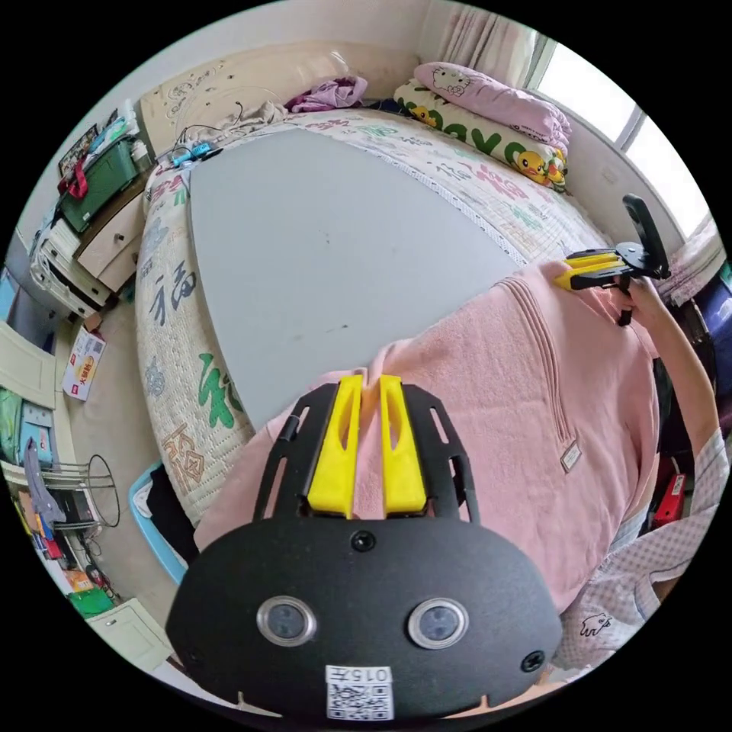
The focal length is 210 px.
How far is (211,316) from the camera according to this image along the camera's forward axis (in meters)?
0.228

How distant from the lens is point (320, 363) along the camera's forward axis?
0.206m

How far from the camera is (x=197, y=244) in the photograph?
0.908 ft

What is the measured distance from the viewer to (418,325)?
8.58 inches

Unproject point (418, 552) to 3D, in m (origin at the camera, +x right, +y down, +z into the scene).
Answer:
(0.012, 0.046, 0.043)

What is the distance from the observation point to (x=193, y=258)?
0.897 feet

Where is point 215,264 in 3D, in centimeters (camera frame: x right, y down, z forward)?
(-24.2, -16.9, 25.6)

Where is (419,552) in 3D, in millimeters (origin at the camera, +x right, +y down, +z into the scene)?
(13, 46, 43)

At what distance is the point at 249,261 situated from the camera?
0.250 m

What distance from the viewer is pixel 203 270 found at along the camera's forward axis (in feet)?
0.839

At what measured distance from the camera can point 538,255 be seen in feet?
0.917

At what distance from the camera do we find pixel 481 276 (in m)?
0.250
